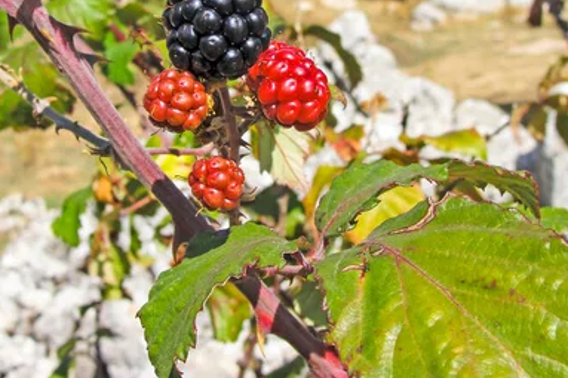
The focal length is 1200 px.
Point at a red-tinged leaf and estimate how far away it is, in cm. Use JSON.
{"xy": [197, 289], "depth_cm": 20.0}
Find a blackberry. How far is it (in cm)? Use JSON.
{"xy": [215, 25], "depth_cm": 22.2}
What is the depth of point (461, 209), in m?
0.203
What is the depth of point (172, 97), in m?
0.216
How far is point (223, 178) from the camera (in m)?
0.213
